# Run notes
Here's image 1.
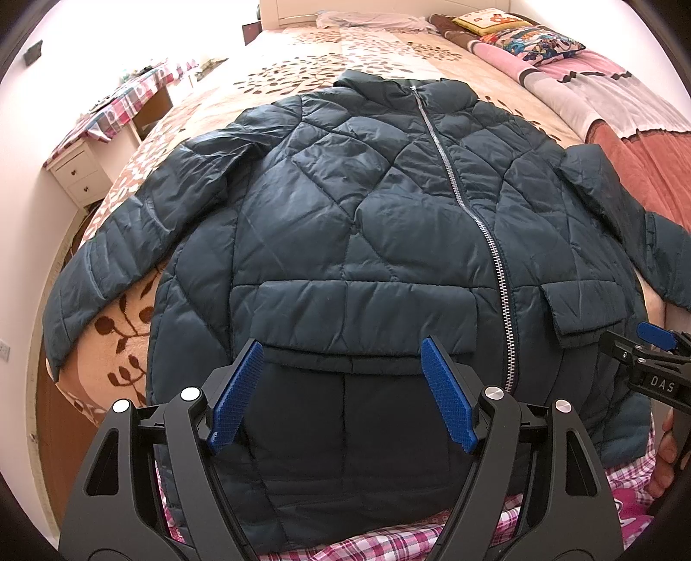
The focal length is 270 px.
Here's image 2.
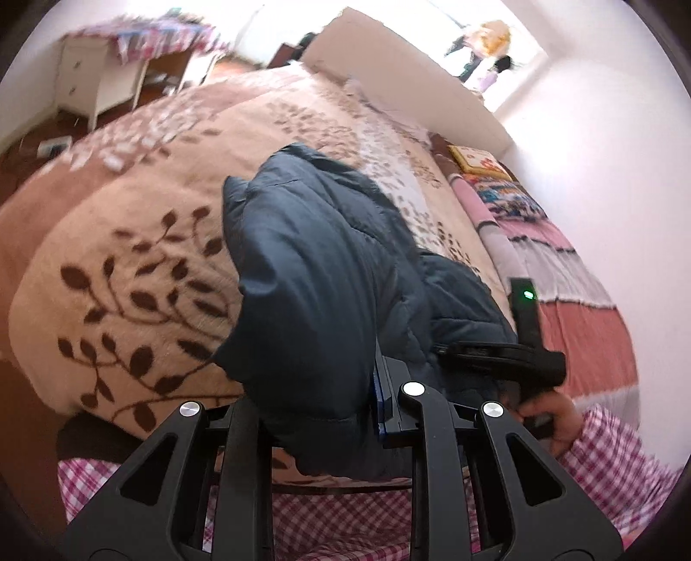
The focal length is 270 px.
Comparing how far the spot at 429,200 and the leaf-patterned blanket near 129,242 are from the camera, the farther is the spot at 429,200.
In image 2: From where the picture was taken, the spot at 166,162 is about 263 mm away.
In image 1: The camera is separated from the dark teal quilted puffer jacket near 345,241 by 183 mm.
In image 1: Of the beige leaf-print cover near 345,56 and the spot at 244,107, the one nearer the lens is the spot at 244,107.
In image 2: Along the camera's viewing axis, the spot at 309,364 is 73 mm out.
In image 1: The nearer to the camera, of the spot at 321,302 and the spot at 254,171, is the spot at 321,302.
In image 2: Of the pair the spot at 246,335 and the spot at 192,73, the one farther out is the spot at 192,73.
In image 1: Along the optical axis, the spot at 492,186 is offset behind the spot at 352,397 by 91 mm.
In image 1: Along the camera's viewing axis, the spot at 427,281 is 166 mm out.
